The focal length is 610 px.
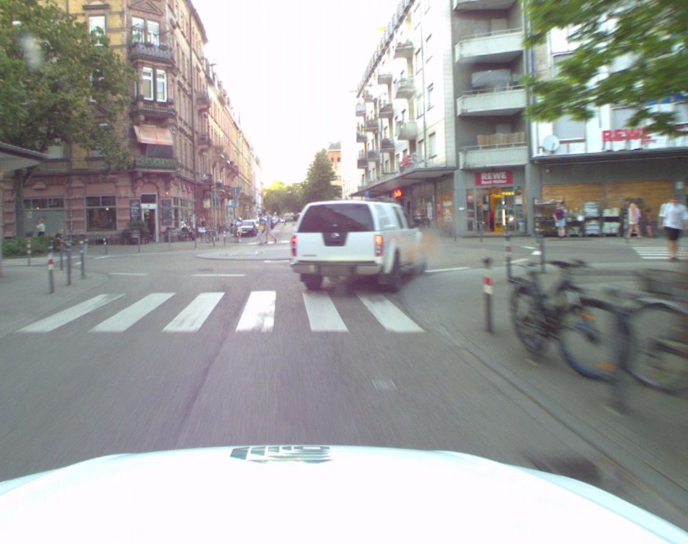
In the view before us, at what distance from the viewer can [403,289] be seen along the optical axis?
1221cm

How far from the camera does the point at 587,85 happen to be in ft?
36.3

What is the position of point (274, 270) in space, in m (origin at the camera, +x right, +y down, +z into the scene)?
(-1.94, -0.07, 16.20)

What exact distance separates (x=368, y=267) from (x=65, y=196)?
3070cm

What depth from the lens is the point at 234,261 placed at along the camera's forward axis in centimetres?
1972

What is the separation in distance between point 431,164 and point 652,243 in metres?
12.6

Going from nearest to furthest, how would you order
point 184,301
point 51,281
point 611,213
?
point 184,301, point 51,281, point 611,213

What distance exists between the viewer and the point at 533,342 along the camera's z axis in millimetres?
7178

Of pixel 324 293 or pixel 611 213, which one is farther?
pixel 611 213

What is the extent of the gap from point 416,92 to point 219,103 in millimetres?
35647

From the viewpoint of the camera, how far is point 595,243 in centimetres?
2426

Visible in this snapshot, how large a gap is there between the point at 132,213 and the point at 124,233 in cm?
199

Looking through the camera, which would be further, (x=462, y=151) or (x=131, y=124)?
(x=131, y=124)

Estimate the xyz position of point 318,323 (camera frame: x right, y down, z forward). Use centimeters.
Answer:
(-42, 68, 860)

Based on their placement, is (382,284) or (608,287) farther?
(382,284)

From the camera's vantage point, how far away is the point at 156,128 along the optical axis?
1435 inches

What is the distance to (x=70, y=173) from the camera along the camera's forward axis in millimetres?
35118

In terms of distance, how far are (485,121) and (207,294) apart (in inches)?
958

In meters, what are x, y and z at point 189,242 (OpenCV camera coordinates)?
(-10.11, -1.87, 38.20)

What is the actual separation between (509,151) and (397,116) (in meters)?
16.5

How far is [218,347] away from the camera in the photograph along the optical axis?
280 inches

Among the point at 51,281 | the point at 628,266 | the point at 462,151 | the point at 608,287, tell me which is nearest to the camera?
the point at 608,287

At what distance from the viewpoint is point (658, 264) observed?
50.6 feet
